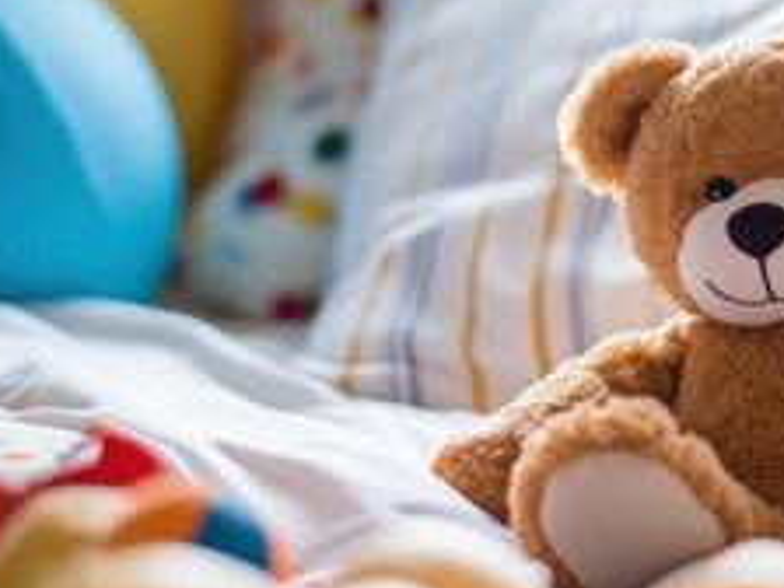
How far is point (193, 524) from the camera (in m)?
0.88
